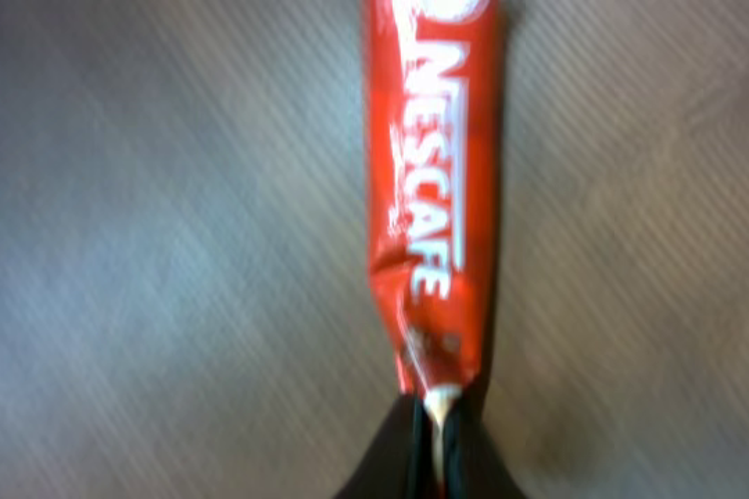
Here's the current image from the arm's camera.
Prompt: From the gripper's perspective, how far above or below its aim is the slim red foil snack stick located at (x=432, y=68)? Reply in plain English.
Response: 6.7 centimetres up in the wrist view.

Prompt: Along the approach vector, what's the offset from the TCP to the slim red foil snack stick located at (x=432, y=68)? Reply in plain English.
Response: Approximately 2.2 centimetres.

